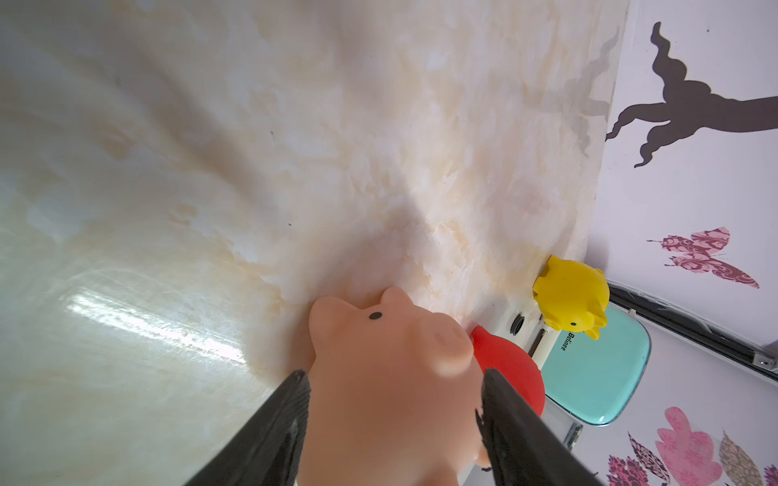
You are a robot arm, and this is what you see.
Along the tool's pointing axis, how far past the tip is the peach-pink piggy bank? Answer in cm. 1.7cm
how much left or right till im lined up with the peach-pink piggy bank
Answer in cm. right by 0.2cm
